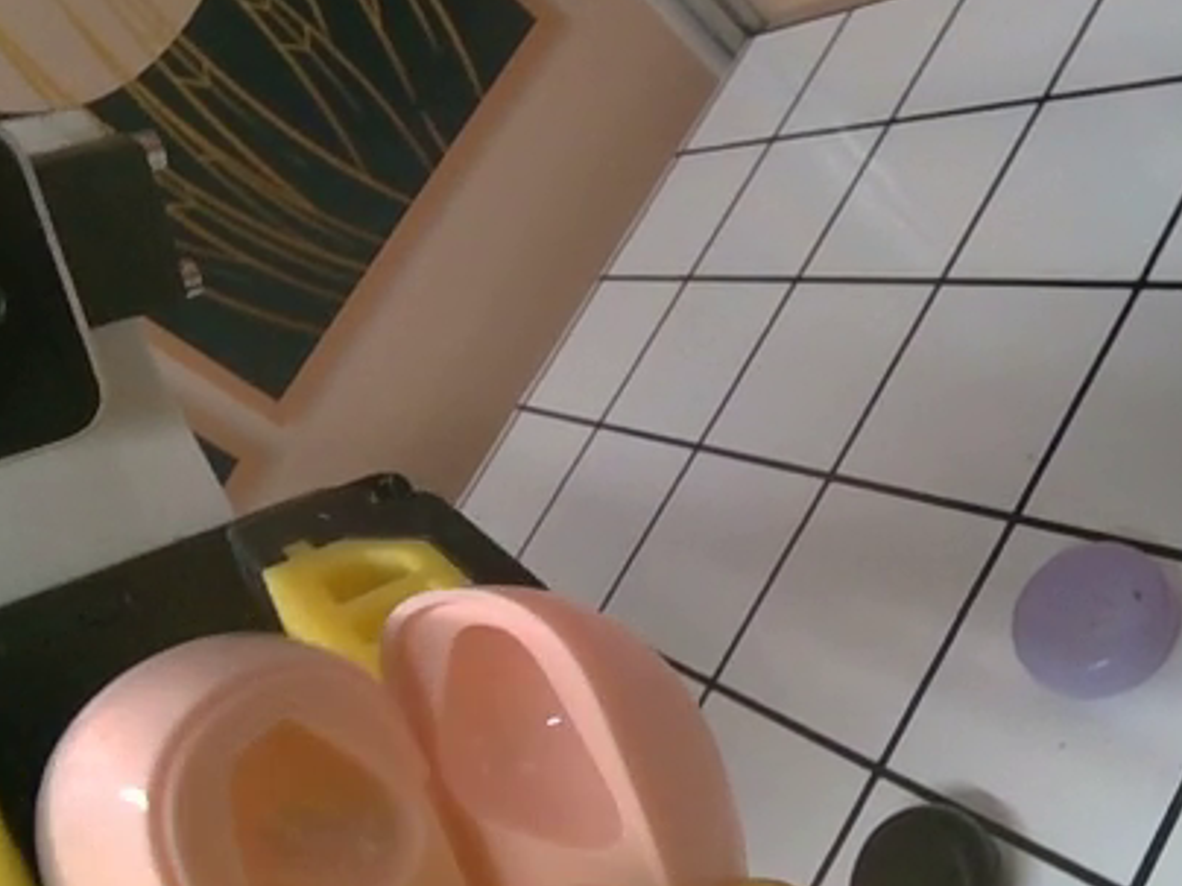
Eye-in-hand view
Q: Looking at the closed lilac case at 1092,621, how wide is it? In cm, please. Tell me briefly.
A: Somewhere near 4.8 centimeters.
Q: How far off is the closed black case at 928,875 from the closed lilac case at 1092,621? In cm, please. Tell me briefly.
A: About 8.9 centimeters apart.
